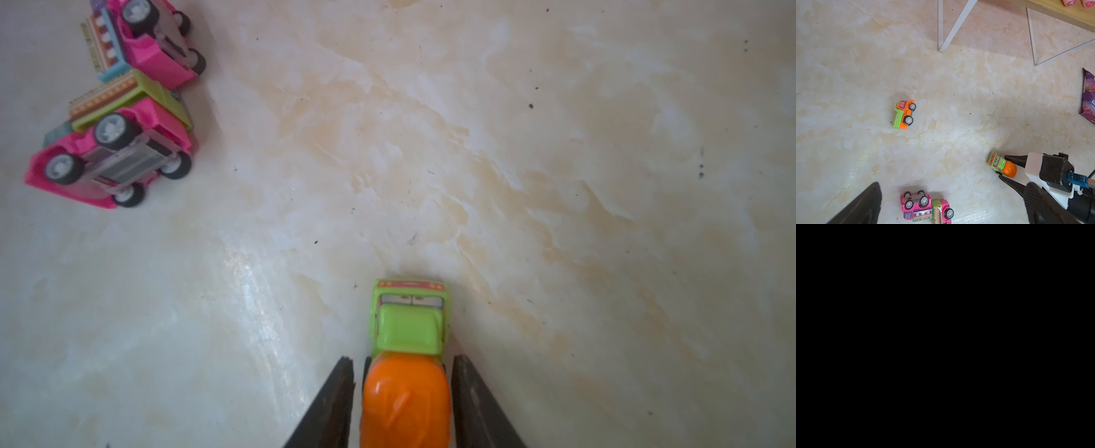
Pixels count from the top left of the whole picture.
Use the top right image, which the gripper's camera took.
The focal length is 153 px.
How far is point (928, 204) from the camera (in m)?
0.240
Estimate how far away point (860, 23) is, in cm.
27.6
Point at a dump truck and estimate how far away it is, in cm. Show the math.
Pixel: (904, 113)
Edges: (903, 128), (905, 101)
Size in pixels = sqrt((905 - 903)^2 + (128 - 101)^2) = 27 px
Actual size ≈ 4.3 cm
Distance from the camera = focal length * actual size / size in pixels = 153 * 4.3 / 27 = 24.4 cm
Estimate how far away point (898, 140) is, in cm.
26.4
